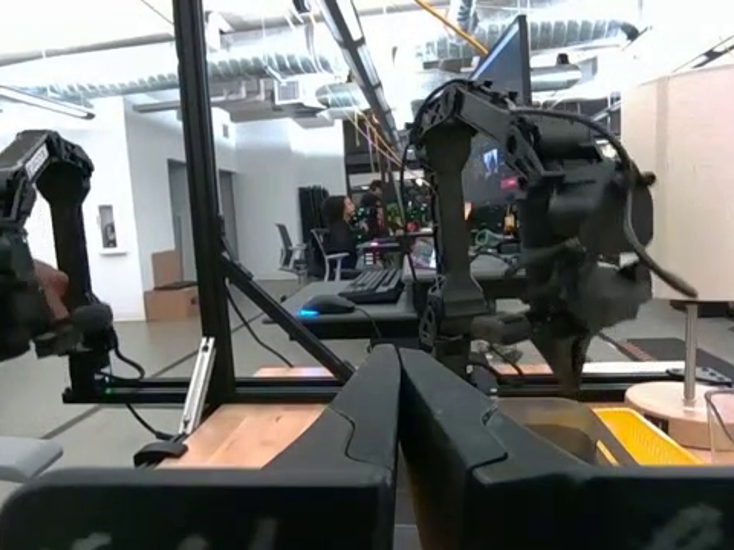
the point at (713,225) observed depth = 53 cm
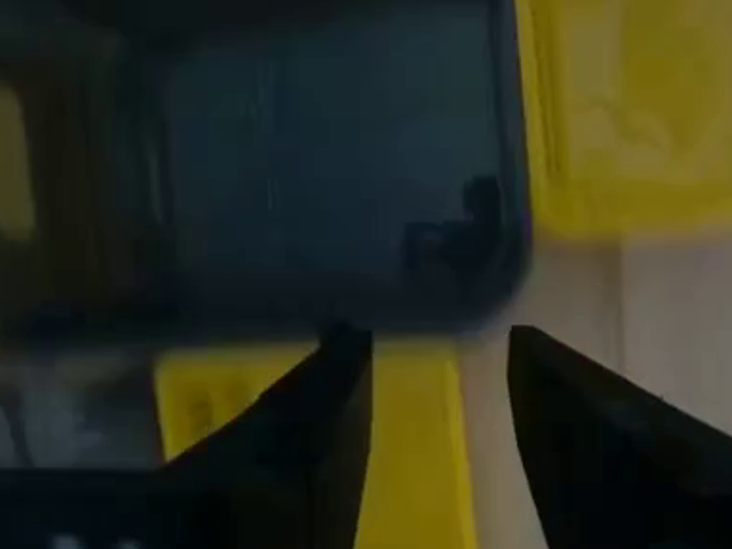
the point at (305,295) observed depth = 26 cm
